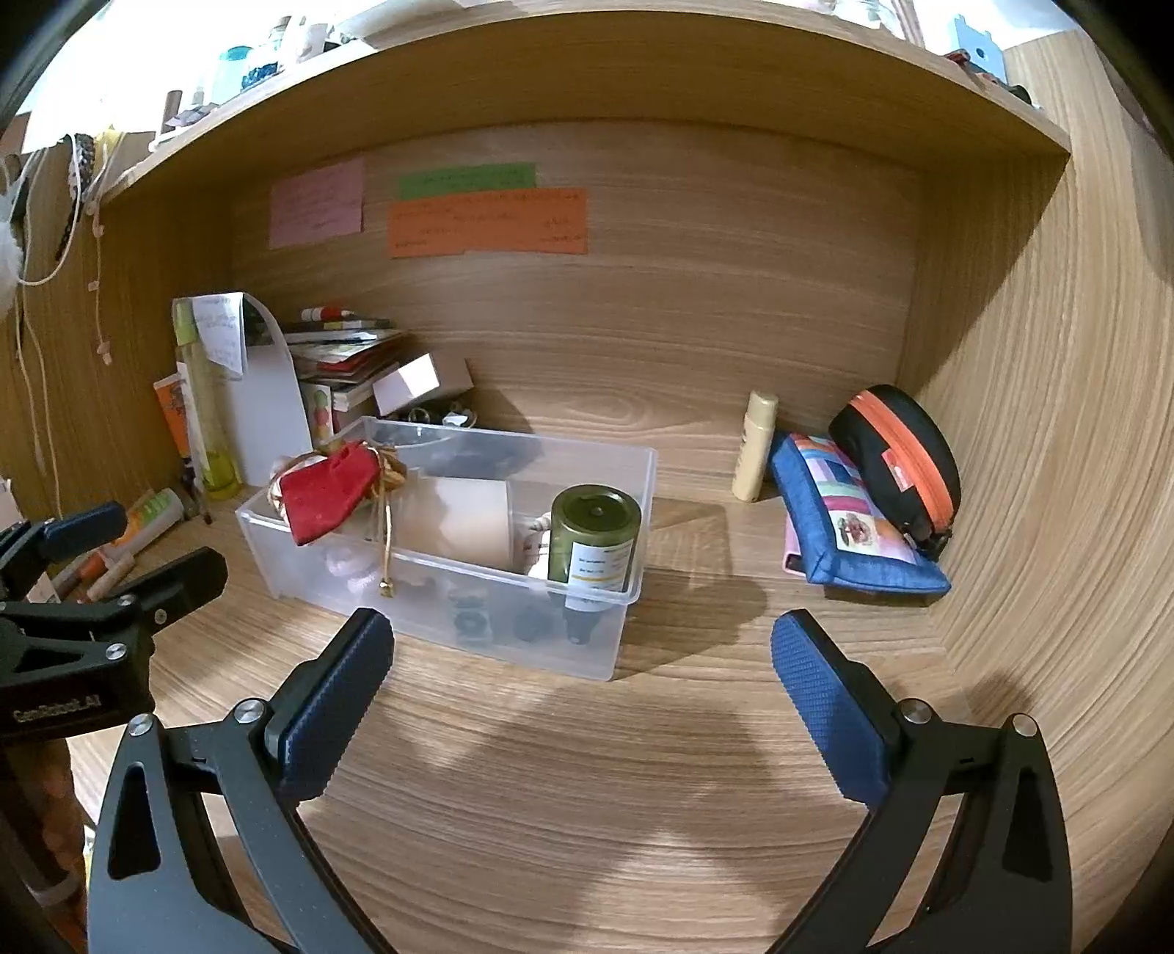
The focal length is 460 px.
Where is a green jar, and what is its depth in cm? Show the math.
Position in the image: (593, 518)
Endpoints: (585, 586), (600, 485)
Span in pixels = √((600 - 585)² + (586 - 485)²) = 102 px
Physical span ≈ 4.9 cm
Distance = focal length · physical span / span in pixels = 460 · 4.9 / 102 = 22.1 cm
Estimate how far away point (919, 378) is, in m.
0.316
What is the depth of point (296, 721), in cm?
6.0
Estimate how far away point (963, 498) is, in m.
0.245
